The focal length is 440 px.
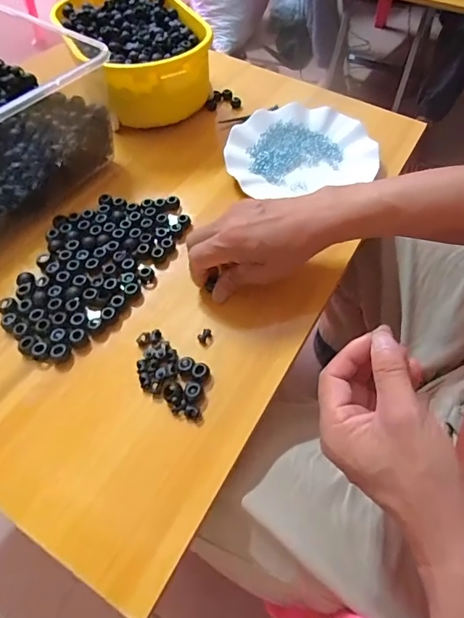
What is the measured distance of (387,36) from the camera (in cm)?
172.5

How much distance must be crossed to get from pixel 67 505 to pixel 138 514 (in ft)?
0.163

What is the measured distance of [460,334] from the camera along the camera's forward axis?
1.558 feet

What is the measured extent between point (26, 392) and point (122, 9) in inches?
19.77

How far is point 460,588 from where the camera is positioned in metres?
0.244

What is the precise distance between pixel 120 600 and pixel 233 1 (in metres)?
1.824

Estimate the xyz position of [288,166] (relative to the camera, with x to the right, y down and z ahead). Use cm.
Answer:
(6.9, -17.9, 51.0)

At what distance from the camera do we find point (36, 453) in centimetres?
38.2

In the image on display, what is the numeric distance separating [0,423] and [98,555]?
0.128 m

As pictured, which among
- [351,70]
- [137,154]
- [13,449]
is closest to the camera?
[13,449]

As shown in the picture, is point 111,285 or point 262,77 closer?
point 111,285

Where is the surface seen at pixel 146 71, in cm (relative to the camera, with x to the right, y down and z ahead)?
(-9.8, -27.2, 46.9)

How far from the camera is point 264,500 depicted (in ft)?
1.212

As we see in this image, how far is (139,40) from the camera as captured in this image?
529 millimetres

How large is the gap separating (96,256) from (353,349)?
0.275m

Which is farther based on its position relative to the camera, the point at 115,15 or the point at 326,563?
the point at 115,15

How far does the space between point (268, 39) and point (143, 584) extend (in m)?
1.853

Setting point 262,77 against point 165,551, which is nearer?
point 165,551

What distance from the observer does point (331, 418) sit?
298 millimetres

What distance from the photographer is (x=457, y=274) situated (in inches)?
18.70

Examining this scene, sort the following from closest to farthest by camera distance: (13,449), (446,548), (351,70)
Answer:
(446,548) → (13,449) → (351,70)

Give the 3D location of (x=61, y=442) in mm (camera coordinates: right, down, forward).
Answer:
(-125, 93, 387)

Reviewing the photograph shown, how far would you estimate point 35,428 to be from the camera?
39.3 centimetres
